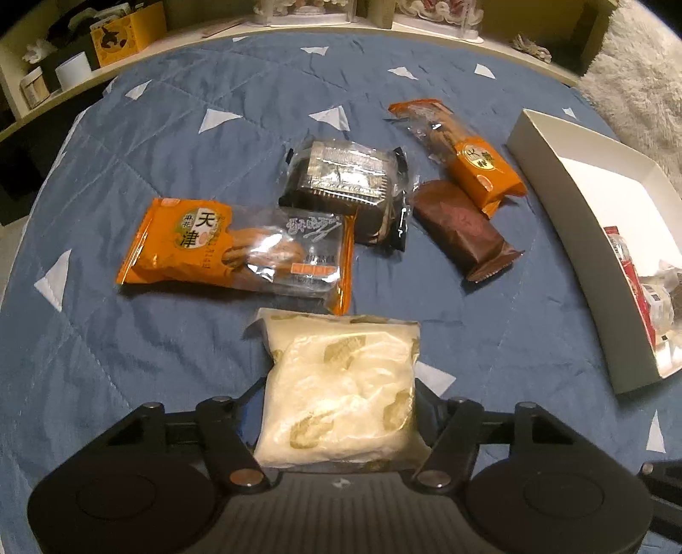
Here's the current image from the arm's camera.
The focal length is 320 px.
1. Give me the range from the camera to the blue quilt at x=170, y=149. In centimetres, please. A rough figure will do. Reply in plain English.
Measured from the camera, the blue quilt at x=170, y=149 is 20 centimetres away.
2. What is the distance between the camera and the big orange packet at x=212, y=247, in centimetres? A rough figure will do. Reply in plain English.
The distance from the camera to the big orange packet at x=212, y=247 is 15 centimetres.
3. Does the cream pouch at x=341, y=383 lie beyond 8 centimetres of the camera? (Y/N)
Y
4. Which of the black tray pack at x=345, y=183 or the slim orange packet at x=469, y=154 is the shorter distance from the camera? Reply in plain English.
Comparing how far the black tray pack at x=345, y=183 and the slim orange packet at x=469, y=154 are from the camera, the nearer is the black tray pack.
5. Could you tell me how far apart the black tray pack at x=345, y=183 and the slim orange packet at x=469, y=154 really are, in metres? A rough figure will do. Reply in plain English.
The Euclidean distance from the black tray pack at x=345, y=183 to the slim orange packet at x=469, y=154 measures 0.11 metres.
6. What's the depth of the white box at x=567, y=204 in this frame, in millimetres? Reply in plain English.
The z-distance from the camera to the white box at x=567, y=204 is 205 millimetres.
